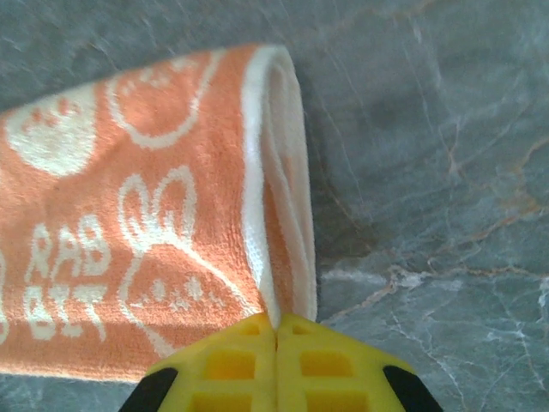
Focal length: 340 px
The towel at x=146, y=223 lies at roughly 12 cm from the camera.
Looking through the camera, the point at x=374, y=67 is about 11 cm away.
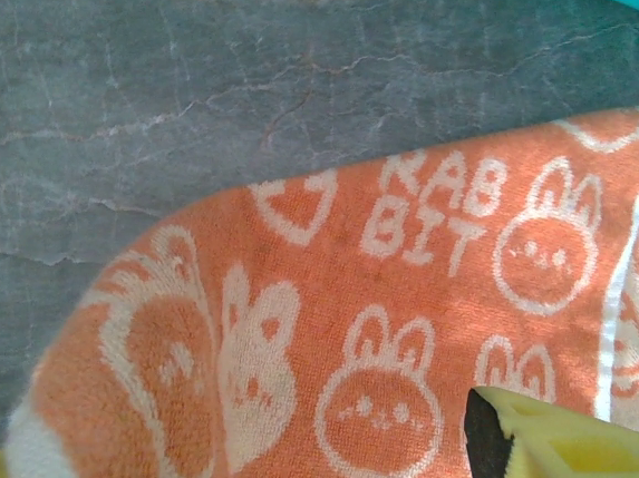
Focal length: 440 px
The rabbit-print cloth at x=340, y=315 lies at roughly 17 cm from the camera.
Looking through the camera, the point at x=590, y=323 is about 19 cm away.
